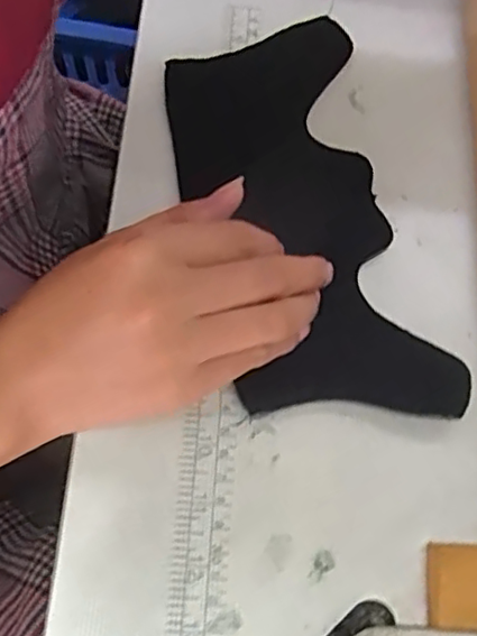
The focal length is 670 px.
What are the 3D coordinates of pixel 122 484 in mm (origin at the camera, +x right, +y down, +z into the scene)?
(-49, 70, 284)

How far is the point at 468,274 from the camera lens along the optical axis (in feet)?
1.06

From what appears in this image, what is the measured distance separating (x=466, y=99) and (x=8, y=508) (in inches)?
14.18

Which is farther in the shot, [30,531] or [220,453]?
[30,531]

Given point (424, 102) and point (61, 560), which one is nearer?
point (61, 560)

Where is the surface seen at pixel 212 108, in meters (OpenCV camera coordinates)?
(-0.013, -0.111, 0.360)

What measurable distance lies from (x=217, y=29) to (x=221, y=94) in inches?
1.82

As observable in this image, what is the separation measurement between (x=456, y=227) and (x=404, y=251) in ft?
0.10

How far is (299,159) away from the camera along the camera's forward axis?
13.76 inches

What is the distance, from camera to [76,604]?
0.26 metres

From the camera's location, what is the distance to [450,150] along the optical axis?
1.149 ft

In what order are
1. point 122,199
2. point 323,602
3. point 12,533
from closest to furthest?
point 323,602 < point 122,199 < point 12,533

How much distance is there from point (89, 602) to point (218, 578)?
52 millimetres

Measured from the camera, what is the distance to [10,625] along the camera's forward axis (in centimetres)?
36.0

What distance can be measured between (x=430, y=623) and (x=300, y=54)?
0.965 feet

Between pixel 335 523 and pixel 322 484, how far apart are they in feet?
0.06

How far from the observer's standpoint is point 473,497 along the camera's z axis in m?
0.29

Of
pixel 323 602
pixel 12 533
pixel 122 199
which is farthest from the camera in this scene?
pixel 12 533

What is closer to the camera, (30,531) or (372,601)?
(372,601)

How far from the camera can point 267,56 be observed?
373 millimetres

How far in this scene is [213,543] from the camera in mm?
276

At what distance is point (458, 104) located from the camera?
0.36m

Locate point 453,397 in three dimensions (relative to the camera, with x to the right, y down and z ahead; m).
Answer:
(0.096, 0.036, 0.296)
